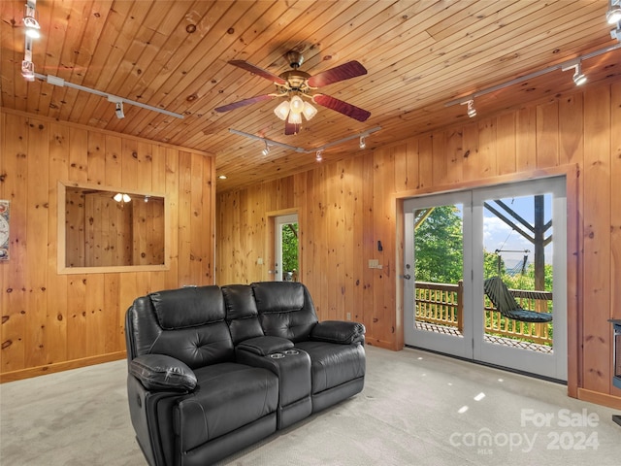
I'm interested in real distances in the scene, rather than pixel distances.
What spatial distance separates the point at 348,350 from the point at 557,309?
2.13 m

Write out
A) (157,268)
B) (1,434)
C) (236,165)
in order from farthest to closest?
1. (236,165)
2. (157,268)
3. (1,434)

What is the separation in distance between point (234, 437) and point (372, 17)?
2.72m

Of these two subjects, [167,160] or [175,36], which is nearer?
[175,36]

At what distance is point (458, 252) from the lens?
4.03m

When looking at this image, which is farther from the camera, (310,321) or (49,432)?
(310,321)

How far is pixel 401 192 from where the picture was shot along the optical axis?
14.6ft

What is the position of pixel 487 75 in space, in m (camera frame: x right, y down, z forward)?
(1.48, -1.32, 2.82)

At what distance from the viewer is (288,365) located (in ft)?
7.79

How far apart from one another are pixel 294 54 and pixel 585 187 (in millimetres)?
2772

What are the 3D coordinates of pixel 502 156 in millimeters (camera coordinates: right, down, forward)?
(2013, -800, 3541)

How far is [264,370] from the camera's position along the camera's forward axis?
2.34m

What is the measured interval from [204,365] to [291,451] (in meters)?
0.86

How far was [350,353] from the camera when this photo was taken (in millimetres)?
2852

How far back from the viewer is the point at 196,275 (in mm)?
4781

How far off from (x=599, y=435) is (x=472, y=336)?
60.7 inches

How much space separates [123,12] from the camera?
2.05 metres

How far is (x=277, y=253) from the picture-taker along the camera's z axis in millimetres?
6742

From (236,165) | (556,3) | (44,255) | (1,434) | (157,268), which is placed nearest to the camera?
(556,3)

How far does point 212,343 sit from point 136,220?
8.04 feet

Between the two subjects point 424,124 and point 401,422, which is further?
point 424,124

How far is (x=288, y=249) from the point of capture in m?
6.71

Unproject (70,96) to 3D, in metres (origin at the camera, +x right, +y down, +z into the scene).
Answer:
(-2.26, -1.29, 3.18)
